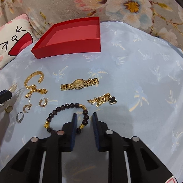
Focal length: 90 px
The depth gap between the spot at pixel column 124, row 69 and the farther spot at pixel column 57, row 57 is 2.5 in.
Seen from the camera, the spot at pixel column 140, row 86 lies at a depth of 6.2 in.
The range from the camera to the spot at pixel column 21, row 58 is 12.1 in.
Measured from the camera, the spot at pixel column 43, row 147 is 2.3 in away.
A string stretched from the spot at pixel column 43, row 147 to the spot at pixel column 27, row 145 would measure 0.6 in.
